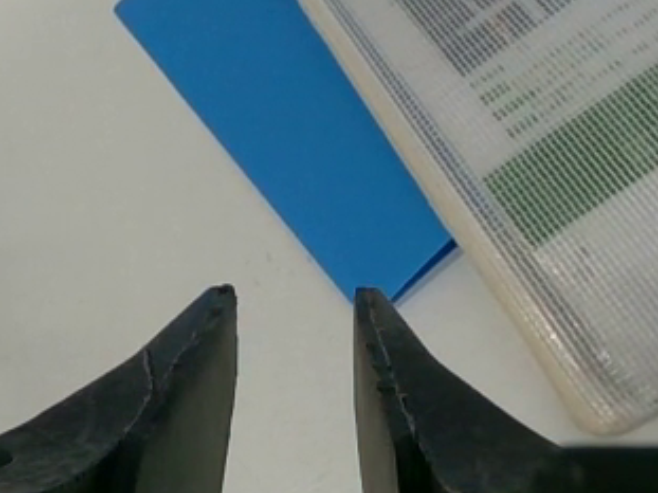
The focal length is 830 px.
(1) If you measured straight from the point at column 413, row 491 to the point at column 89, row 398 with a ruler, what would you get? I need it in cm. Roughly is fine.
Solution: Around 4 cm.
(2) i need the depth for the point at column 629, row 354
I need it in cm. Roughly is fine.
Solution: 30 cm or so.
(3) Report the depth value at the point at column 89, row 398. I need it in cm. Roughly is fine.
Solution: About 10 cm from the camera.
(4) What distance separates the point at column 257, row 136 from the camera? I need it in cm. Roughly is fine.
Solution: Somewhere near 43 cm.
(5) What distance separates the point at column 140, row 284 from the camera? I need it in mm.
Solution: About 419 mm.
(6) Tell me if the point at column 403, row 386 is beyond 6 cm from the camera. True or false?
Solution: True.
